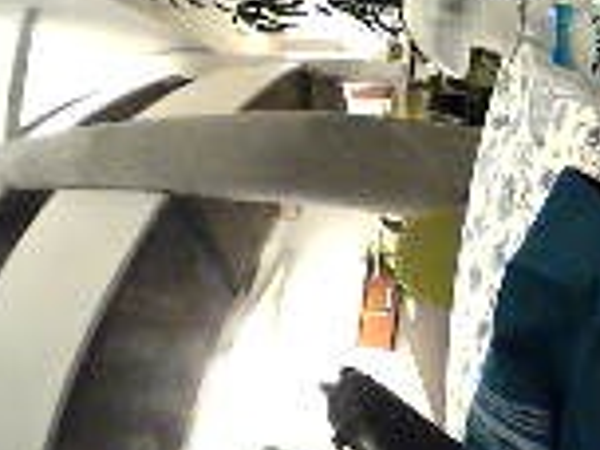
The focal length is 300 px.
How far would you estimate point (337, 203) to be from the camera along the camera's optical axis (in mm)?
1801

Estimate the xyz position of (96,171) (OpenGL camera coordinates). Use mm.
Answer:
(-1559, 433, -2025)

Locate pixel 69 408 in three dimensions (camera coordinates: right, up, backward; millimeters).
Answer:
(-1307, -1013, -1221)

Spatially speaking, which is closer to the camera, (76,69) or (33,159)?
(33,159)

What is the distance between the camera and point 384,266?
493.8 cm

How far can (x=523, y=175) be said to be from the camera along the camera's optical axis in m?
0.419

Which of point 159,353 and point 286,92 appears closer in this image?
point 159,353

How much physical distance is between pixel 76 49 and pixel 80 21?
77.1cm

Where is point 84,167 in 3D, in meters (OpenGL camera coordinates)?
(-1.692, 0.478, -2.039)

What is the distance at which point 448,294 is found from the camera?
1287 millimetres

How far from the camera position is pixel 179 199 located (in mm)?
2054

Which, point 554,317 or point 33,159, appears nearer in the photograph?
point 554,317

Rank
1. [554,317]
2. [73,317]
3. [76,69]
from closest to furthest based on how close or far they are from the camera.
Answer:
[554,317], [73,317], [76,69]

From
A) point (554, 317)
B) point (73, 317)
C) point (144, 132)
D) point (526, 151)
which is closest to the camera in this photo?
point (554, 317)

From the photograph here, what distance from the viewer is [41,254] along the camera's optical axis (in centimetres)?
173.0

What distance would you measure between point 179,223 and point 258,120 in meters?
0.923

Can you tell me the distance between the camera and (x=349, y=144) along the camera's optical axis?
1655mm

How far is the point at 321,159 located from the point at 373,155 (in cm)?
28.7

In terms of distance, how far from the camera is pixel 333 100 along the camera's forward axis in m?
4.844

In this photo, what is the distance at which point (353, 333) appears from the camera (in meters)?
4.506

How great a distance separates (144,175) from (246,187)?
77.2cm

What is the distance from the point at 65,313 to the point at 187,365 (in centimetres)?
118.9

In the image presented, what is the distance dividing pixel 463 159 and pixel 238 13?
5.317 ft
